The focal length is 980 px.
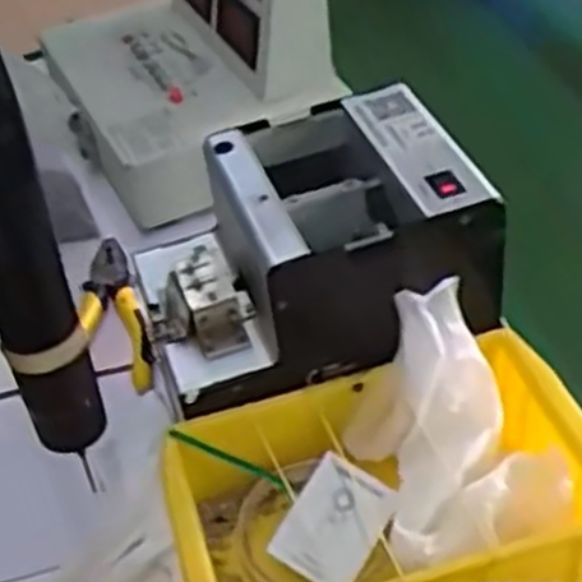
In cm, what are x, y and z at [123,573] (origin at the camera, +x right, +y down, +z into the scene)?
(-8.5, 14.4, 49.9)

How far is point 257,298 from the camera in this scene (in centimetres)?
54.6

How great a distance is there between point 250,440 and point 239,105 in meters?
0.287

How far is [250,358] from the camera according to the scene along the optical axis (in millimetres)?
501

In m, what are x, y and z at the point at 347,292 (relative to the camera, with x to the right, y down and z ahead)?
(0.028, 0.001, 0.484)

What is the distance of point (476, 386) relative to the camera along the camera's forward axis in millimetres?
497

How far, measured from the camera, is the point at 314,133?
567mm

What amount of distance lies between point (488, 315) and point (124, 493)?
218 mm

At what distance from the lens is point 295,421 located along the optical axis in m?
0.515

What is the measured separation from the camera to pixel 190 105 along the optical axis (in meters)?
0.729

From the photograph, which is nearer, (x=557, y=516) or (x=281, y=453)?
(x=557, y=516)

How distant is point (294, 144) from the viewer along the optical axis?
56.6 centimetres

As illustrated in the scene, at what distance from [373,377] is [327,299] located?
0.055m

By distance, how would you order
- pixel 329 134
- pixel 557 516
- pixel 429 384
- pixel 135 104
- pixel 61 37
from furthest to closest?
pixel 61 37 > pixel 135 104 > pixel 329 134 > pixel 429 384 > pixel 557 516

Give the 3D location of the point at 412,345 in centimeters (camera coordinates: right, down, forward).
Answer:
(6.1, 2.7, 49.3)

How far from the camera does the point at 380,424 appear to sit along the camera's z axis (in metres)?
0.510

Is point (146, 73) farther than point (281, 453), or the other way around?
point (146, 73)

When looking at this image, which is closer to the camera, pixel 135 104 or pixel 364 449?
pixel 364 449

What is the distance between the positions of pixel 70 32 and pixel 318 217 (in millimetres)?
494

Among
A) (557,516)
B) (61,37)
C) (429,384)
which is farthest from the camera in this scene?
(61,37)

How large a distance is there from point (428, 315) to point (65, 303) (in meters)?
0.177

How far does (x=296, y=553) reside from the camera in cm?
48.1

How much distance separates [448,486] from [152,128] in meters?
0.364
